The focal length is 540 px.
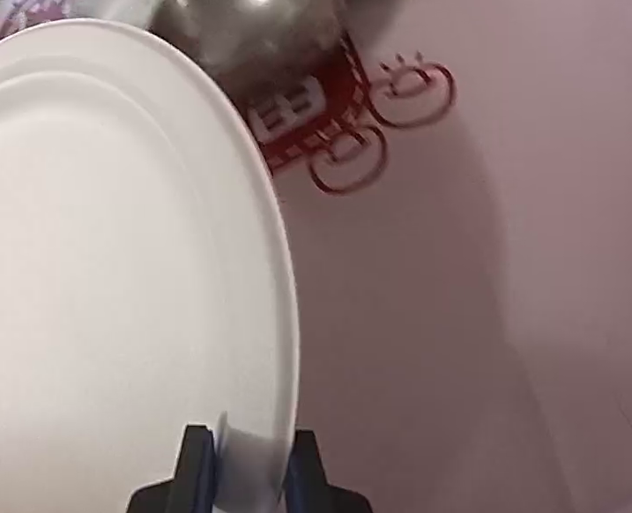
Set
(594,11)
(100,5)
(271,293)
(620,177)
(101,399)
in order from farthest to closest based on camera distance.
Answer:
(100,5), (594,11), (620,177), (101,399), (271,293)

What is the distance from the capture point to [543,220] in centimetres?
20.0

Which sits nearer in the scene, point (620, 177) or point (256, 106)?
point (620, 177)

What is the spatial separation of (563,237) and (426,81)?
10.1 centimetres

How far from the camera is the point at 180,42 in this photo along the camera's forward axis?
10.64 inches

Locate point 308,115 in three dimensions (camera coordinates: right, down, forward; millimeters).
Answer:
(-3, -73, 272)

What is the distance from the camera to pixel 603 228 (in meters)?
0.188

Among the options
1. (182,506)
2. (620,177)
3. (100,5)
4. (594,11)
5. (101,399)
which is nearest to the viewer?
(182,506)

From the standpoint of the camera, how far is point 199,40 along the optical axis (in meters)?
0.271

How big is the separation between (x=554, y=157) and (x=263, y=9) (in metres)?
0.166

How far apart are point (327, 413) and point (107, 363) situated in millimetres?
98

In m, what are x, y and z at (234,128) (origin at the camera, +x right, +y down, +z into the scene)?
(-0.020, -0.032, 0.131)

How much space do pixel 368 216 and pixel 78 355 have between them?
5.35 inches

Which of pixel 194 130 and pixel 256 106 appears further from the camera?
pixel 256 106

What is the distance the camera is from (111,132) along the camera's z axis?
15.6cm

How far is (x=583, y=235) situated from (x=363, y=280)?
93mm

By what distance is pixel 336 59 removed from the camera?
10.91 inches

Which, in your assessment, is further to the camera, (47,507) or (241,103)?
(241,103)

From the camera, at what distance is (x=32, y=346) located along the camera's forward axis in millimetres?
160

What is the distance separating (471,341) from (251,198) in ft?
0.369

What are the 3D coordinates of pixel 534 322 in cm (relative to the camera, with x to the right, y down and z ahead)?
(8.2, 2.3, 18.9)

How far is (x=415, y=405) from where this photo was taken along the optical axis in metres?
0.198

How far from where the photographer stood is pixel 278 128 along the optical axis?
27.9 centimetres
